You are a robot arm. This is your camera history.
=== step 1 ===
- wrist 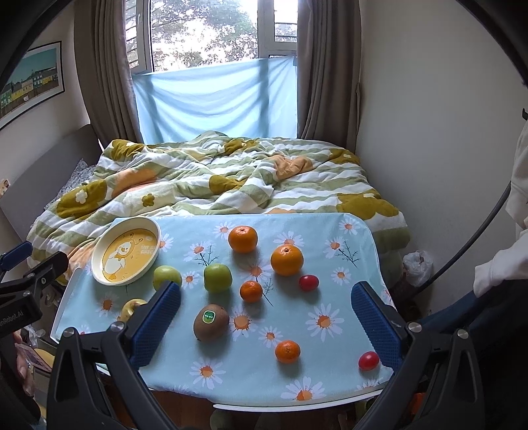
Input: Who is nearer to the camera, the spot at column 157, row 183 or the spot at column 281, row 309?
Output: spot at column 281, row 309
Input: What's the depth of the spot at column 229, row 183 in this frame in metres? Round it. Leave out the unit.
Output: 0.85
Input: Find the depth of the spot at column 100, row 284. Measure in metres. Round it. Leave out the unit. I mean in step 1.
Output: 0.33
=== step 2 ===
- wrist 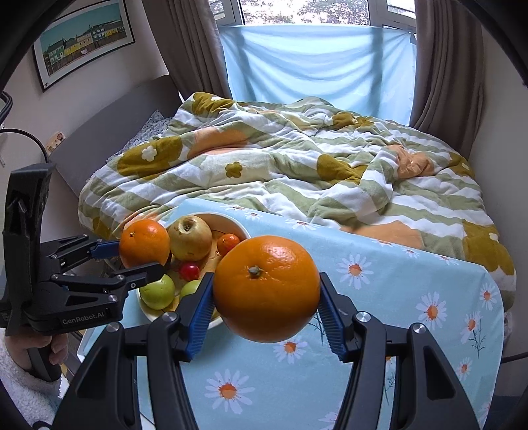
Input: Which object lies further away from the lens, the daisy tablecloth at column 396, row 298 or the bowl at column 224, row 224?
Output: bowl
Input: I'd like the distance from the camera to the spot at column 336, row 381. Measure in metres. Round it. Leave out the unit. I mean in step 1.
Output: 0.22
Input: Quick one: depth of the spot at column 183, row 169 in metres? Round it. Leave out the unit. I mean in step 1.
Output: 0.98
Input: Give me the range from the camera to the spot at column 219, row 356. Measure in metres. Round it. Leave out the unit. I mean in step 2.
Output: 0.22
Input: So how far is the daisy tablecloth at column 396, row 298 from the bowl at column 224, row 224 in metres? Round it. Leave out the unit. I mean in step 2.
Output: 0.29
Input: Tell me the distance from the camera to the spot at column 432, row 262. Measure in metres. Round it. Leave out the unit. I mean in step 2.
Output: 0.24
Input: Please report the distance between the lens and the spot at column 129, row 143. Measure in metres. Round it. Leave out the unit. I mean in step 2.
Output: 0.97
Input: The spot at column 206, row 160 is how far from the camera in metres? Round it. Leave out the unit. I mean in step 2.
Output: 0.74
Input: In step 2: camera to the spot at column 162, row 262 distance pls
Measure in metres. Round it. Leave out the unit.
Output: 0.18
